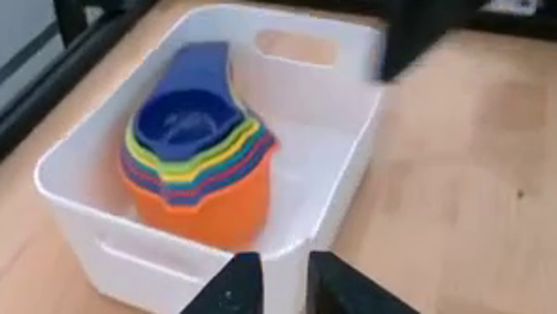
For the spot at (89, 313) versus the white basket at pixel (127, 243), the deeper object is the spot at (89, 313).
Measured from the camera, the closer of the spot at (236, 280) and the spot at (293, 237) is the spot at (236, 280).
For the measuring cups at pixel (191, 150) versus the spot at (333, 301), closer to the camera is the spot at (333, 301).
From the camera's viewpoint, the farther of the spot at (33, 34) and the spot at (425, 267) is the spot at (33, 34).
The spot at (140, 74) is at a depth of 13.9 inches.
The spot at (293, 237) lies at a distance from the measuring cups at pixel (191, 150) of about 3.6 inches.
